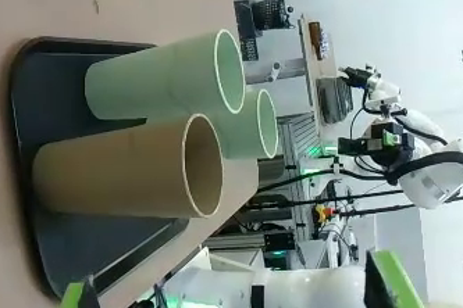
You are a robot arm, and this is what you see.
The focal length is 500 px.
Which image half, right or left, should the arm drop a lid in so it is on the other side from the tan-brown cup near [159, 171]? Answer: right
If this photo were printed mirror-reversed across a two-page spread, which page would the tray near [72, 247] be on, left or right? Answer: right
